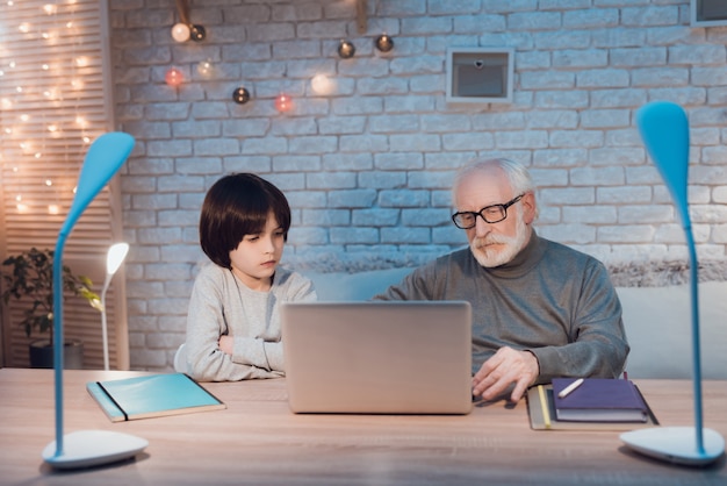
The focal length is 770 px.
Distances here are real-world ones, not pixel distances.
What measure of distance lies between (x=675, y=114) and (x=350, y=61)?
2.16 m

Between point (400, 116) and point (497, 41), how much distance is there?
480 mm

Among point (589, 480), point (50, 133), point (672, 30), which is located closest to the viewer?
point (589, 480)

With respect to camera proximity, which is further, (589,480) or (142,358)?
(142,358)

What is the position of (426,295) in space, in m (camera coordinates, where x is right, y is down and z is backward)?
(0.18, 0.15, -2.22)

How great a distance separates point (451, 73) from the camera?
304 centimetres

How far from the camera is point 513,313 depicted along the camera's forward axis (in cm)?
208

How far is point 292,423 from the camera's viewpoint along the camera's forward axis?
1391 mm

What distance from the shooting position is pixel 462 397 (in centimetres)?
139

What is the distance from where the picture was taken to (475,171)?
6.83ft

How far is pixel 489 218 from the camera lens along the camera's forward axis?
81.4 inches

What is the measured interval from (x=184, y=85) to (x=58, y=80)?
0.61 m

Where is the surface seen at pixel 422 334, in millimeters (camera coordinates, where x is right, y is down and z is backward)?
(101, 157, -1325)

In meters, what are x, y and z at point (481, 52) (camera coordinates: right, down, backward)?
(0.46, -0.74, -3.01)

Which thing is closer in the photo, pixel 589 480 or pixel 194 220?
pixel 589 480

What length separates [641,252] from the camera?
302 cm

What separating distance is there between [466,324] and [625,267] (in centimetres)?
189

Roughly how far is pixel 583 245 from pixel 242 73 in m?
1.55

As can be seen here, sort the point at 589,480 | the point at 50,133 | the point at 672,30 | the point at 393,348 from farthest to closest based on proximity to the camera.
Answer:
1. the point at 50,133
2. the point at 672,30
3. the point at 393,348
4. the point at 589,480

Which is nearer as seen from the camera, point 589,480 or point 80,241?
point 589,480

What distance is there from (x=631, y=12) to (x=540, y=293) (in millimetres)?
1458

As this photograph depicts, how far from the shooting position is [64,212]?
3504 mm

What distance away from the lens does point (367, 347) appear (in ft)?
4.40
